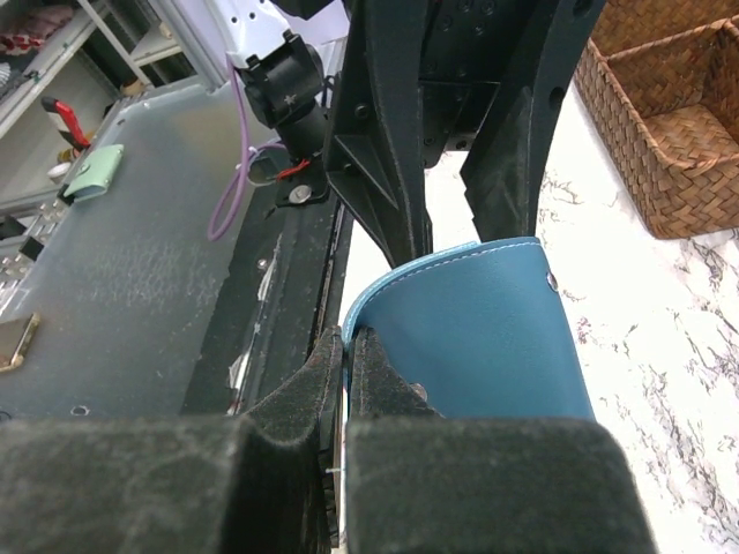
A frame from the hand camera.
The scene depth at the point at 719,215 is 0.333 m.
Comparing the point at 353,233 with the point at 84,207, the nearer to the camera is the point at 353,233.
From where the picture was taken, the point at 395,169 is about 0.168 m away.
The point at 708,299 lies at roughly 0.324 m from the camera.
Looking through the camera, the point at 361,182 is about 0.207 m away.
The point at 595,298 sits 0.354 m from the camera.
